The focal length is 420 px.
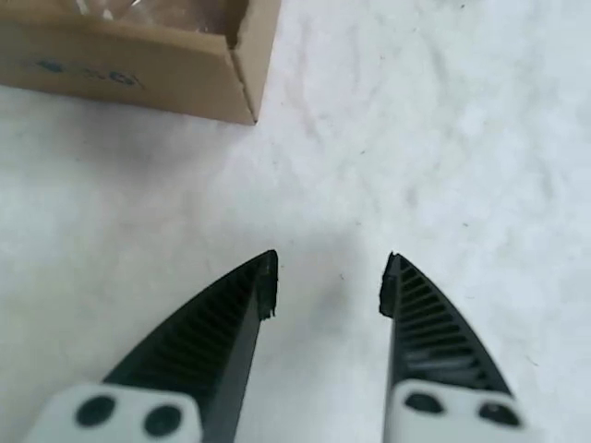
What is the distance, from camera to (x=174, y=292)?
155 millimetres

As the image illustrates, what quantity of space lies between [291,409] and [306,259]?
5.2 centimetres

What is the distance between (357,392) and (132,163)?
0.393 feet

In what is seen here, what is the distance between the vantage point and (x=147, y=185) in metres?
0.16

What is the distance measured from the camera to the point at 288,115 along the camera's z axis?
161 millimetres

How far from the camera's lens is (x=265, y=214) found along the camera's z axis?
0.16 m

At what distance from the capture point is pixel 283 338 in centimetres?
15.0

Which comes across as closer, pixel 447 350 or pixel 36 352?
pixel 447 350

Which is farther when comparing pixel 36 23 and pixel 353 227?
pixel 353 227

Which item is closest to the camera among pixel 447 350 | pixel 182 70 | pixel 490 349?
pixel 447 350

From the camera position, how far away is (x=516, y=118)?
158mm

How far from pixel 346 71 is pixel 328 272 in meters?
0.08

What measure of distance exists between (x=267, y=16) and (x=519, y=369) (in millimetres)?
147

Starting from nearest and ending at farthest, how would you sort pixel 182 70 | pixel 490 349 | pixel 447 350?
pixel 447 350 < pixel 182 70 < pixel 490 349

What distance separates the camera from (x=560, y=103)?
0.16m

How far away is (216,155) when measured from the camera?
0.527 feet

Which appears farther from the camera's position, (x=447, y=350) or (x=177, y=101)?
(x=177, y=101)

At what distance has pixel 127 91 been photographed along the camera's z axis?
0.15 metres

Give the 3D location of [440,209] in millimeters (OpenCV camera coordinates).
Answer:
(51, -5, 154)

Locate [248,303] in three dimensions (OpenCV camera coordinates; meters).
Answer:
(-0.014, 0.021, 0.108)

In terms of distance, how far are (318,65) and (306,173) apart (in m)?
0.04

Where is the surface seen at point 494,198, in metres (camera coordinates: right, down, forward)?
(0.071, -0.008, 0.154)

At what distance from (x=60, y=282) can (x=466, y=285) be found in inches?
5.93
